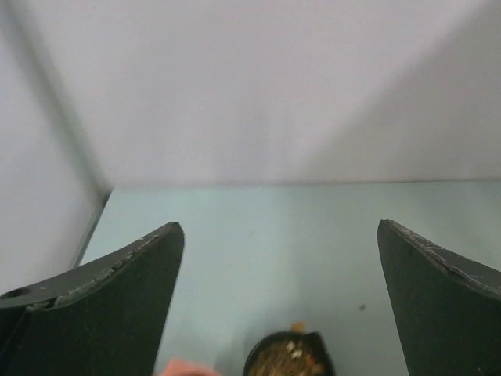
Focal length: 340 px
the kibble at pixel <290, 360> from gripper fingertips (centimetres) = 41.2
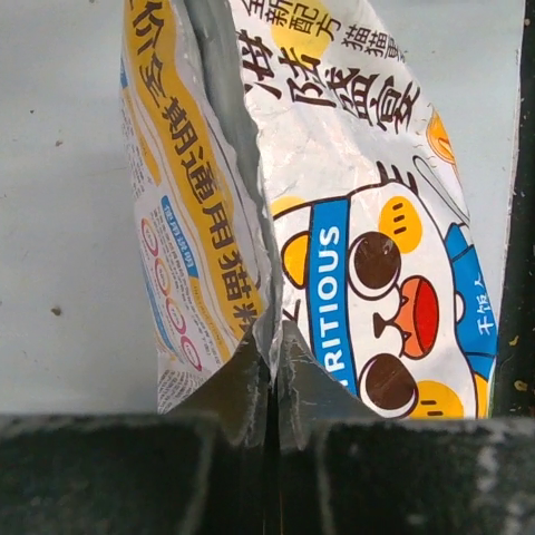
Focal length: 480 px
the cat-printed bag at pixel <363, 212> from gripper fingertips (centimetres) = 5.8
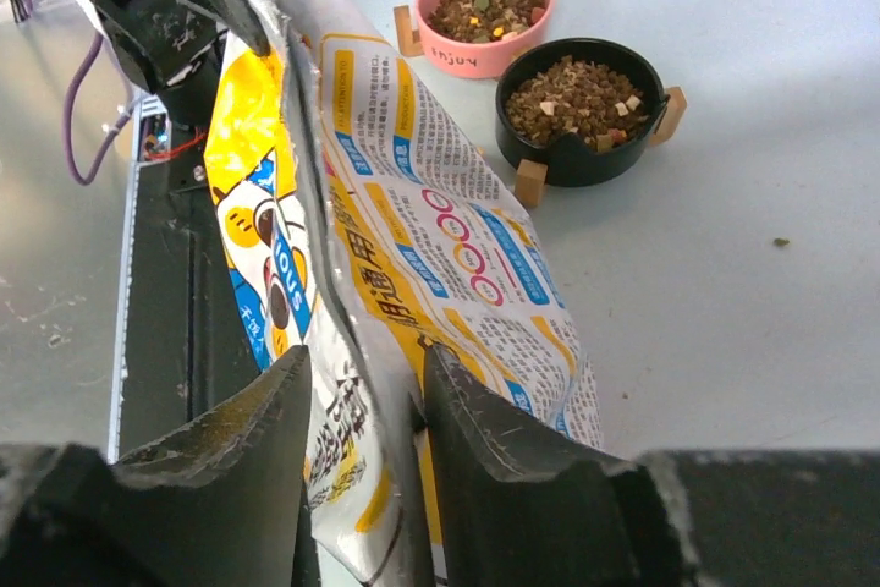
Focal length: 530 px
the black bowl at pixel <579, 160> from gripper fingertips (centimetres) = 32.2
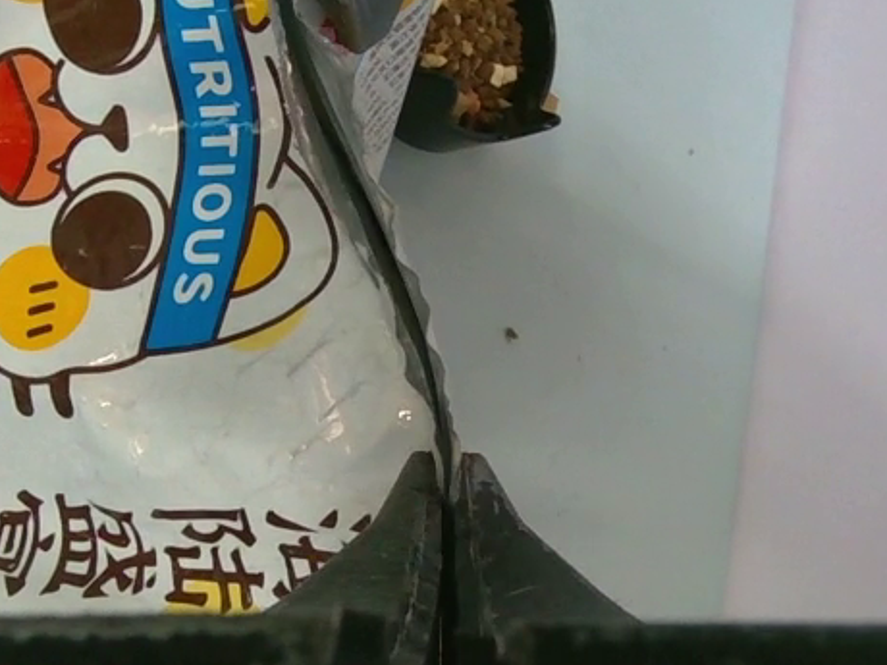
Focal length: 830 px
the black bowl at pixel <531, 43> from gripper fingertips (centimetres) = 38.1
